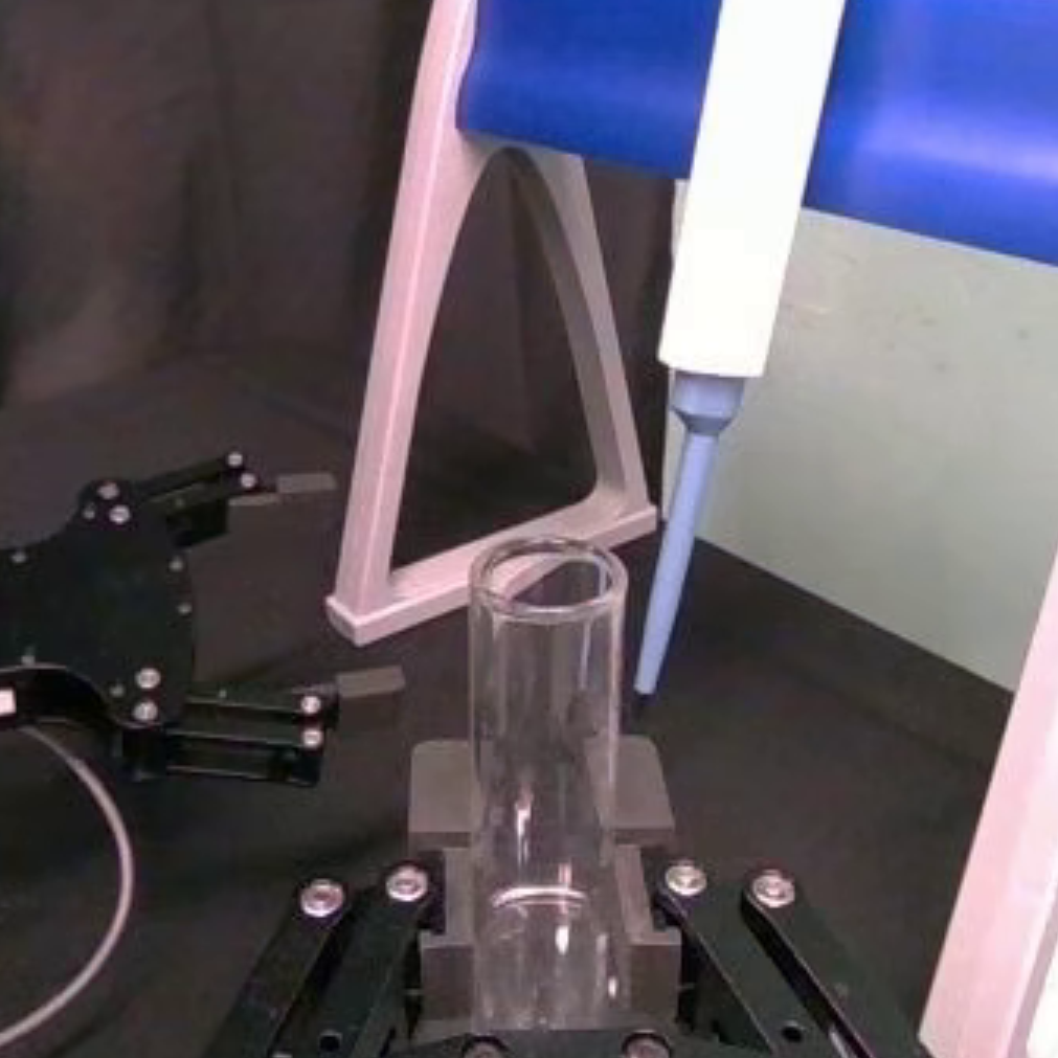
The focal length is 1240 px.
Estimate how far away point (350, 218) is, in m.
0.85
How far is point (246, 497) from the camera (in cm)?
38.4
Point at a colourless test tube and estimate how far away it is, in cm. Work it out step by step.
Position in the image: (550, 952)
Edge pixels: (478, 785), (613, 784)
Span in the image = √((613 - 478)² + (785 - 784)²) = 135 px
True span ≈ 1.5 cm
Distance = focal length · true span / span in the image = 1240 · 1.5 / 135 = 13.8 cm
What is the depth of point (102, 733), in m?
0.33
